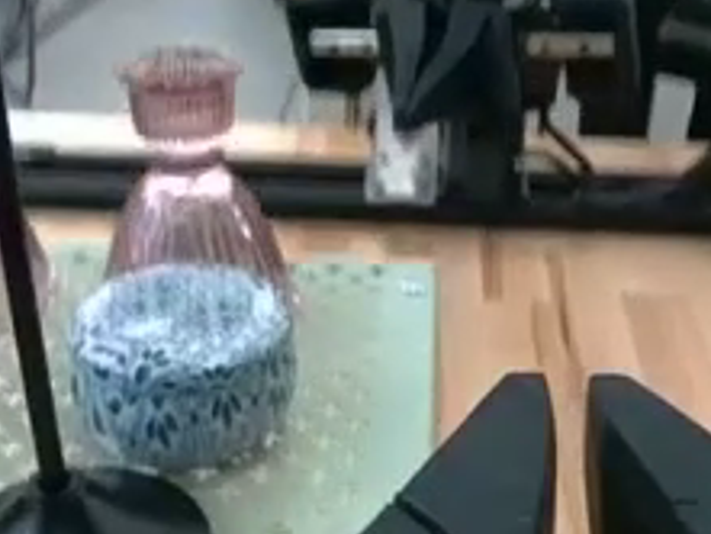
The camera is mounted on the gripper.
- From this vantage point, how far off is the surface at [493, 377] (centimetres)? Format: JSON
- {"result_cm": 56.8}
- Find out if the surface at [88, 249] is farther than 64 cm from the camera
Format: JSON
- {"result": false}
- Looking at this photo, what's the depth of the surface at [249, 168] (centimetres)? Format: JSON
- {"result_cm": 77.3}
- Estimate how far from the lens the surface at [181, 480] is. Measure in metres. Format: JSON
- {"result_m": 0.292}
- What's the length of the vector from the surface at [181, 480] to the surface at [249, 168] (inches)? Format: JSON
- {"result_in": 19.6}
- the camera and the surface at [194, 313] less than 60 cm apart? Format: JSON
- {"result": true}
